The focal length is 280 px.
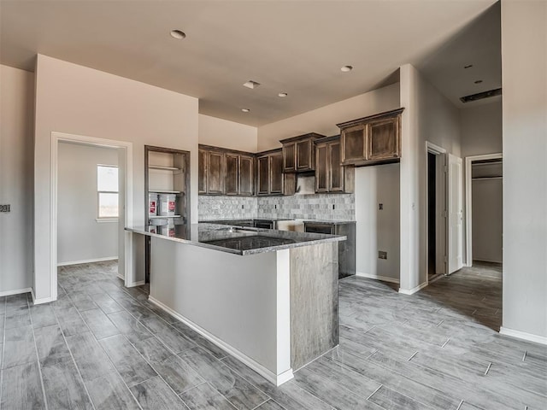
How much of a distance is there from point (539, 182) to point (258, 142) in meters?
5.44

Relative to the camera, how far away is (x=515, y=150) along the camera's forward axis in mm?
2629

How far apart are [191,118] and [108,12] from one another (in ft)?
7.37

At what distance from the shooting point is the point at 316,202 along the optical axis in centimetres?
555

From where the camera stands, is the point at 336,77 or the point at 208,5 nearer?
the point at 208,5

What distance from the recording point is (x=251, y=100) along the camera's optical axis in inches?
204

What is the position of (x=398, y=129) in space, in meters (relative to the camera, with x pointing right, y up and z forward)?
(1.71, 1.03, 3.88)

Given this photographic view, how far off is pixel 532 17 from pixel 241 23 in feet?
8.85

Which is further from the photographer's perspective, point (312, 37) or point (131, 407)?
point (312, 37)

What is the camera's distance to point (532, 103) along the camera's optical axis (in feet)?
8.39

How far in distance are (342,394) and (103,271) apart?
16.1ft

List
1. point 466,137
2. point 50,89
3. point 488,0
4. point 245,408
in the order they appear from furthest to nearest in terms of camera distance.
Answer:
point 466,137
point 50,89
point 488,0
point 245,408

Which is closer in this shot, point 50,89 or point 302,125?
point 50,89

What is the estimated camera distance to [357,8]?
2736 mm

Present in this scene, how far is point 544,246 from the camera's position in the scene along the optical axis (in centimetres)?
248

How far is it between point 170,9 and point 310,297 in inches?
116

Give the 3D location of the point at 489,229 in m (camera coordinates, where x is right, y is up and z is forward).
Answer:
(4.65, -0.52, 6.13)

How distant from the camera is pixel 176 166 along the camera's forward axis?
502cm

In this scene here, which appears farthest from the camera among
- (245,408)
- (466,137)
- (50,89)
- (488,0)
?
(466,137)

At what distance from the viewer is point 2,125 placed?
3816mm

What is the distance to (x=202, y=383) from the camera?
6.32 feet

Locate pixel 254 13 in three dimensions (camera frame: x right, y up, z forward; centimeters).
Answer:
(-19, 189, 281)

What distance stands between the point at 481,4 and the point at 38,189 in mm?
5309
